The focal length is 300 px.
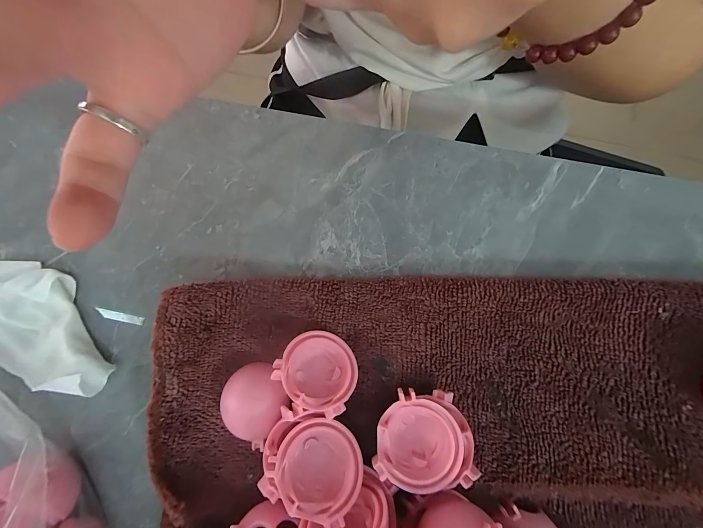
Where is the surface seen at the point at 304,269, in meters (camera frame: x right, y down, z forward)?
(-0.022, 0.002, 0.142)

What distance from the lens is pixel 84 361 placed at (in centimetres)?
12.5

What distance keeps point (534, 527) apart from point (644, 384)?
0.070 metres

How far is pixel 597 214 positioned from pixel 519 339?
2.98 inches

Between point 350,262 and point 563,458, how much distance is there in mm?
118

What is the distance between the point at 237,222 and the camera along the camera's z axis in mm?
146

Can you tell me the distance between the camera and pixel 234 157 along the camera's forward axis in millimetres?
152

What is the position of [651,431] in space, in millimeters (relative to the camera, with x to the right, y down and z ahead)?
(117, 65, 118)

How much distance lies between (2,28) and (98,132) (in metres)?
0.025

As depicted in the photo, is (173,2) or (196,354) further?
(196,354)

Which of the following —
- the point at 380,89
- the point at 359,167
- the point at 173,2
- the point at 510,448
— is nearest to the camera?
the point at 173,2

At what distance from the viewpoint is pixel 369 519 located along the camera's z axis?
0.100 meters

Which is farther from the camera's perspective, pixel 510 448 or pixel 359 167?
pixel 359 167

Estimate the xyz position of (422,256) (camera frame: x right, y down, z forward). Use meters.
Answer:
(0.033, -0.004, 0.142)

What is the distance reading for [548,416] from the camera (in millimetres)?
123

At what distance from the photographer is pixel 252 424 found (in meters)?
0.115

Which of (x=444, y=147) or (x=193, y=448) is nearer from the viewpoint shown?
(x=193, y=448)

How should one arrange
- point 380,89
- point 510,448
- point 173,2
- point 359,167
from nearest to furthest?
point 173,2, point 510,448, point 359,167, point 380,89

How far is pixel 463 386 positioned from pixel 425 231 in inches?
2.75

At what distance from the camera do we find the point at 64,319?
0.433 feet

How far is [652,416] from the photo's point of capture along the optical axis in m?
0.120

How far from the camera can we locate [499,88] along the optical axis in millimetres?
266

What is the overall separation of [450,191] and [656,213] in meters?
0.099
